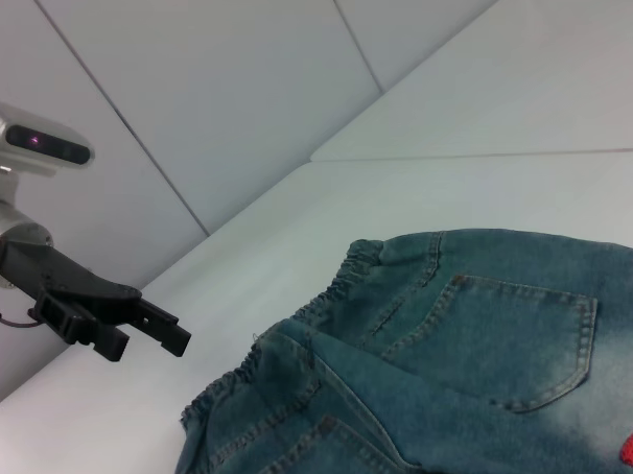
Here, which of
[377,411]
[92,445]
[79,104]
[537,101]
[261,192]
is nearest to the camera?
[377,411]

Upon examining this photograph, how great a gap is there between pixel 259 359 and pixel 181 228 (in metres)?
0.476

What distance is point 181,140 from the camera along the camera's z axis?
0.934 metres

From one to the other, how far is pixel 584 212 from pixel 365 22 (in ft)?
2.193

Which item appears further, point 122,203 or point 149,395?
point 122,203

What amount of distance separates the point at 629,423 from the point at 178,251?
0.736 meters

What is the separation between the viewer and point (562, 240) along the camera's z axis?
445 millimetres

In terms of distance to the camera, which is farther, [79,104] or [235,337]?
[79,104]

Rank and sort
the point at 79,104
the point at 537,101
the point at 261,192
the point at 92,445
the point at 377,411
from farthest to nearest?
the point at 261,192 > the point at 79,104 > the point at 537,101 > the point at 92,445 > the point at 377,411

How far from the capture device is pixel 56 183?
0.864 meters

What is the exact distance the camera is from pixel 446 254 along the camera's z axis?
1.683 ft

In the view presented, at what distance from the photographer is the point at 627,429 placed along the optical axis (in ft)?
1.039

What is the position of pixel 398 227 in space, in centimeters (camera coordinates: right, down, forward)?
(8.3, -1.0, 63.5)

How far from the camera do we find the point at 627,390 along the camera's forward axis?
1.097 ft

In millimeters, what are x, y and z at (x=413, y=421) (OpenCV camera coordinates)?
(54, 104, 355)

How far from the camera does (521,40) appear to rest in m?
0.908

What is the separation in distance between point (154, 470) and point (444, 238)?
0.304m

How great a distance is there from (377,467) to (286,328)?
0.148m

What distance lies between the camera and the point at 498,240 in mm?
484

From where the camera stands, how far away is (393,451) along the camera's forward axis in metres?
0.353

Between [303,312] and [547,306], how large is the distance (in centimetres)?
21.5

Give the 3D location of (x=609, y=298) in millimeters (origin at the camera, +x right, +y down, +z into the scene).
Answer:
(181, 38, 391)

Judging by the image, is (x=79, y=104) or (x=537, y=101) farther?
(x=79, y=104)
